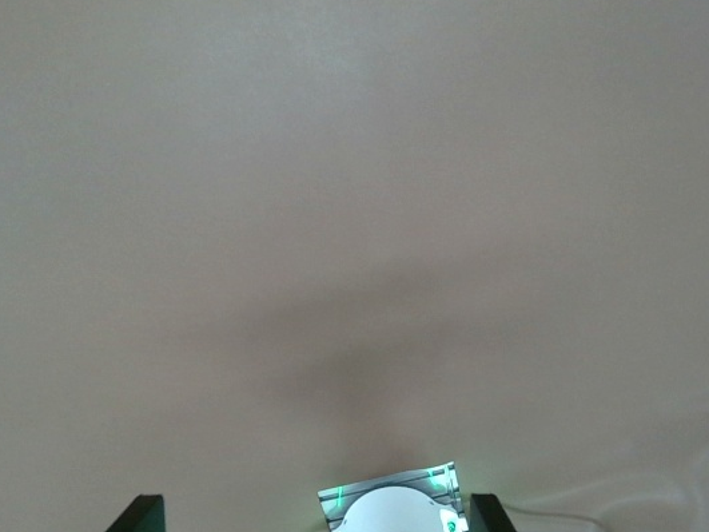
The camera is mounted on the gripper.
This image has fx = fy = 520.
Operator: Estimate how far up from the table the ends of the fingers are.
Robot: ~463 mm
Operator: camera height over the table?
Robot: ~599 mm
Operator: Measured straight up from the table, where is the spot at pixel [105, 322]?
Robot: ~0 mm
